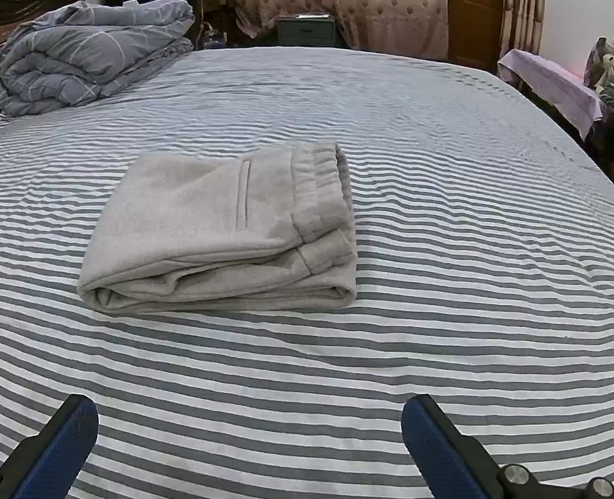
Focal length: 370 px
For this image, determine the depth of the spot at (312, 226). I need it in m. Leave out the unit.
0.318
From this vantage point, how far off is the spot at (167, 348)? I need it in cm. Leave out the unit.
28.0
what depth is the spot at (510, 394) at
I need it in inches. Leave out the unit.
10.3
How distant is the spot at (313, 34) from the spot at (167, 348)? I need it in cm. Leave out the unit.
311.3
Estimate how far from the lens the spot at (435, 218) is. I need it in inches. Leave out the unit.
17.4
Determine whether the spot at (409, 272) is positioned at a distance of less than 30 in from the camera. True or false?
true
